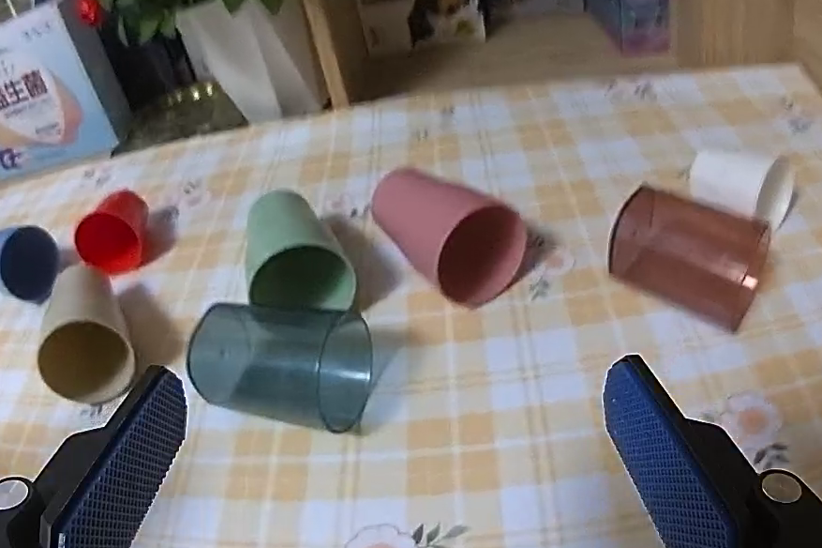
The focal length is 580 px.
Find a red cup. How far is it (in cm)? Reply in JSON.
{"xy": [427, 205], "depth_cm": 36.7}
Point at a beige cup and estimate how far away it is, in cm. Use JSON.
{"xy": [83, 357], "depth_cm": 38.3}
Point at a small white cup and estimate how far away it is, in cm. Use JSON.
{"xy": [745, 184], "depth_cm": 34.0}
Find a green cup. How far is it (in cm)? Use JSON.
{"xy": [292, 272], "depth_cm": 42.4}
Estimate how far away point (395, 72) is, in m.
0.75
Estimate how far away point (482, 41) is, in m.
0.78
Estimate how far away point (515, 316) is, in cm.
36.3
